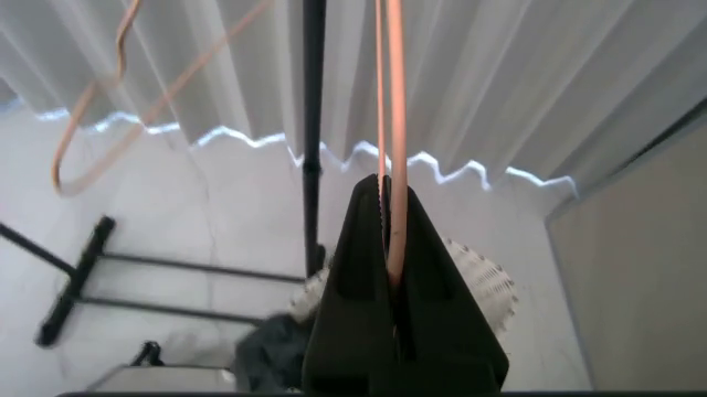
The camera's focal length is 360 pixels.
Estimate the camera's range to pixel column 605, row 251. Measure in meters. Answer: about 1.091 meters
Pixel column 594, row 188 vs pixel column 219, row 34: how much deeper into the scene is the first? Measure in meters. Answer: about 0.176 meters
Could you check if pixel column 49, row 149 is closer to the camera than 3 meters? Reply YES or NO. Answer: YES
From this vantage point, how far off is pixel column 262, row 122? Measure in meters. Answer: about 1.331 meters
